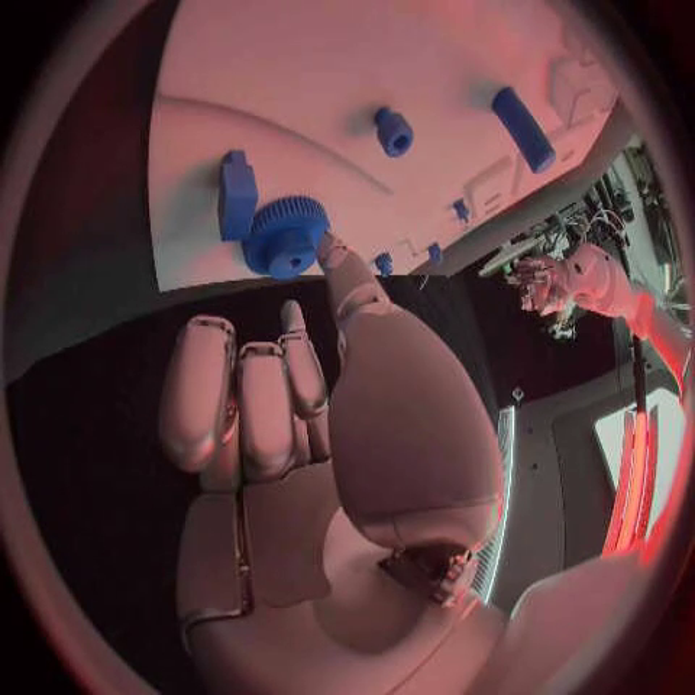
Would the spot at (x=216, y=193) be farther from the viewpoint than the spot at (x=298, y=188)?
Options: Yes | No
No
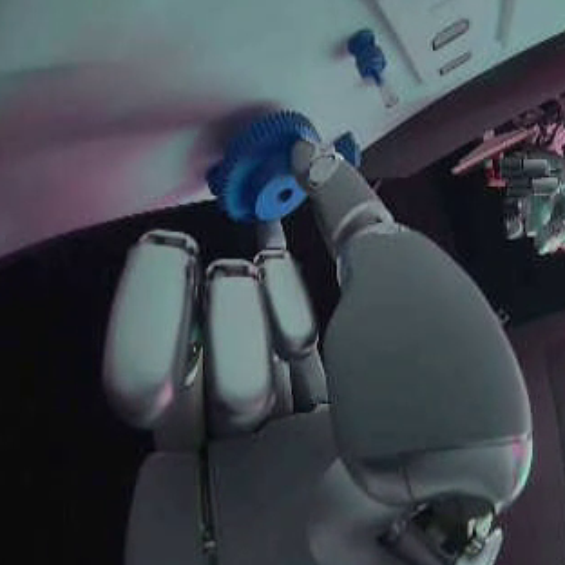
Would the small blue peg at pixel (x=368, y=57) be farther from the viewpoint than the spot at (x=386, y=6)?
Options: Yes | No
Yes
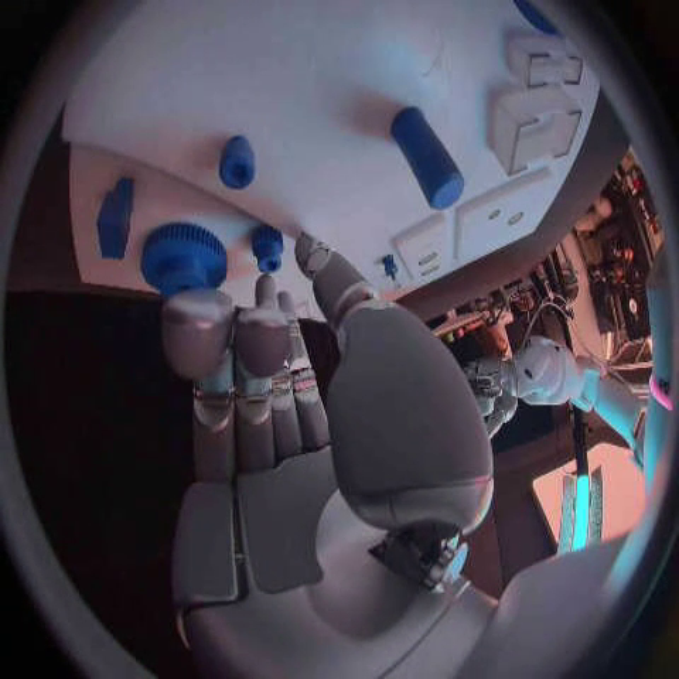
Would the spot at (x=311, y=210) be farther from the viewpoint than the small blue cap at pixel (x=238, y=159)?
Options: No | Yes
Yes
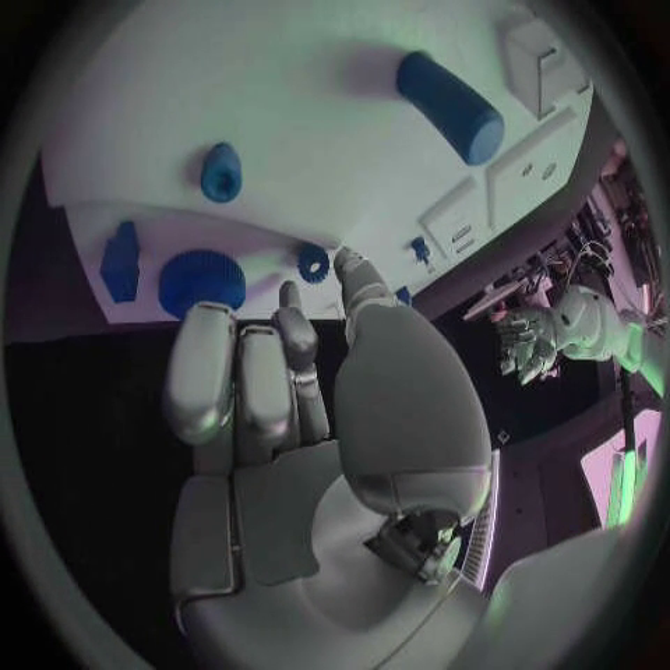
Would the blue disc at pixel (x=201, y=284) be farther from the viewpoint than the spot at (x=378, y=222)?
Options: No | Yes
No
